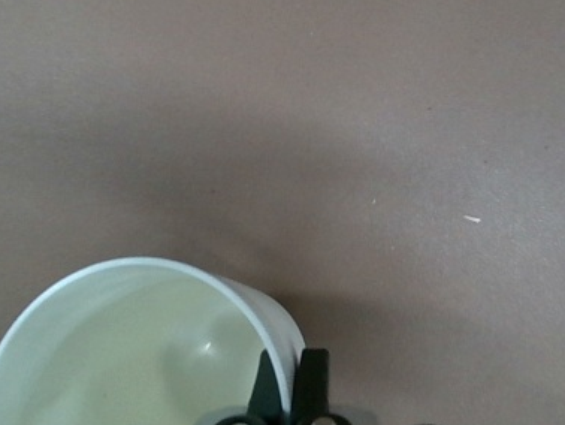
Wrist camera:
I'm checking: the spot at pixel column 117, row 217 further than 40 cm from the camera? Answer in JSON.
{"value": false}
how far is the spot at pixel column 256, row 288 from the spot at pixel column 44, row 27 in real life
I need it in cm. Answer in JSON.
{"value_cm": 13.9}
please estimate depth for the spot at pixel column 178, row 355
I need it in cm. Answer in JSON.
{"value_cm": 22.0}
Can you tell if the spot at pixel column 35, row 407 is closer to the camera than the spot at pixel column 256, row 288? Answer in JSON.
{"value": true}
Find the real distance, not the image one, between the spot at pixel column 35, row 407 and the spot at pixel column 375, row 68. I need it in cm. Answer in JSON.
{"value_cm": 16.3}
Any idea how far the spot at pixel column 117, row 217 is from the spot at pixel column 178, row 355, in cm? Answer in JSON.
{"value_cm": 6.2}
